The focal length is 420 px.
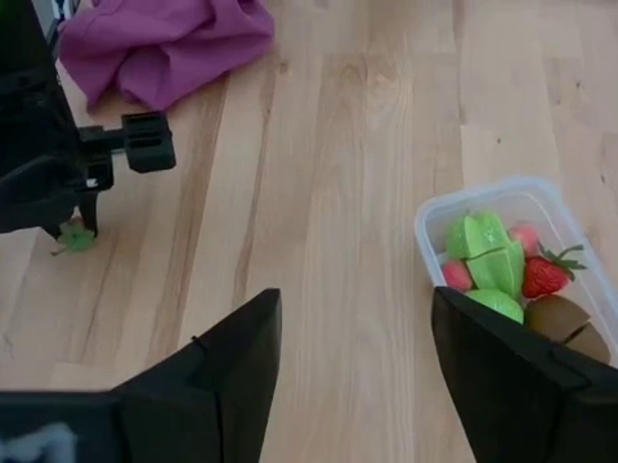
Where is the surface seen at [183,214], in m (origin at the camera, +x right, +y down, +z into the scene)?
(-0.111, -0.015, 0.372)

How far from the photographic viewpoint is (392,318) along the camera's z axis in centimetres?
33.8

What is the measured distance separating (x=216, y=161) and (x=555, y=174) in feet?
1.046

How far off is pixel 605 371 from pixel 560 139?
0.412m

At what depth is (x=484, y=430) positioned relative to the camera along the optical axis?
7.8 cm

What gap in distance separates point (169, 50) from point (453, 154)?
0.285 metres

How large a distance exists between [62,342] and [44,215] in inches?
5.22

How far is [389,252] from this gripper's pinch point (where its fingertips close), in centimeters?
25.6

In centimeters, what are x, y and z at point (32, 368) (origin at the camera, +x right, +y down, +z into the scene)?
(-21.3, 10.6, 32.2)

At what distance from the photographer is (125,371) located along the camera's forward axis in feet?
1.057

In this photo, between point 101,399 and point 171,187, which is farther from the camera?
point 171,187

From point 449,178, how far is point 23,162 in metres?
0.328

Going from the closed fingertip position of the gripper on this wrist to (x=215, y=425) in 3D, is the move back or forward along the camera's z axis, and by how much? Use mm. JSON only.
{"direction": "back", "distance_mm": 50}

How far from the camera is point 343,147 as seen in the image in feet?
1.307

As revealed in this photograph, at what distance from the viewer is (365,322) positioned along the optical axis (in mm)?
337

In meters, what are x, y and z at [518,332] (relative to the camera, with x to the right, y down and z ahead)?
(0.039, 0.019, 0.077)

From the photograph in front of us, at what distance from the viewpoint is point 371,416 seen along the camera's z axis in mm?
311

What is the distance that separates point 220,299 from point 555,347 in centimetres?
29.9

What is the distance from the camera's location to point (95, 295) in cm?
34.4

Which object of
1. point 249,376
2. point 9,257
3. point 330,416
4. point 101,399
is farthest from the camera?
point 9,257

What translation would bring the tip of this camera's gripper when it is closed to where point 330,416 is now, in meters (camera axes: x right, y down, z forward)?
(0.004, 0.119, 0.202)

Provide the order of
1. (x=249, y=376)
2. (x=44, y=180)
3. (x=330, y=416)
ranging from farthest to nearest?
(x=330, y=416), (x=44, y=180), (x=249, y=376)

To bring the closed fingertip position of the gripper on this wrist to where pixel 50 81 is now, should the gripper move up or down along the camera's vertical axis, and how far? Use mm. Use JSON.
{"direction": "up", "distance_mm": 109}

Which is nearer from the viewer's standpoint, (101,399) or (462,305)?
(101,399)

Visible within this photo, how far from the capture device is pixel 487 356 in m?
0.076

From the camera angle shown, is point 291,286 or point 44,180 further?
point 291,286

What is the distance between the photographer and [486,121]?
1.347 feet
